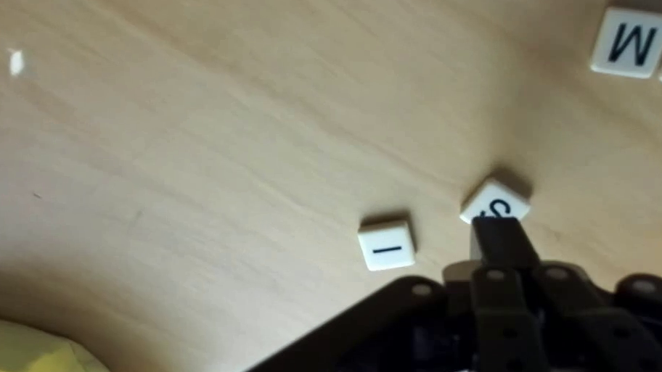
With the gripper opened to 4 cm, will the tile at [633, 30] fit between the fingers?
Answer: Yes.
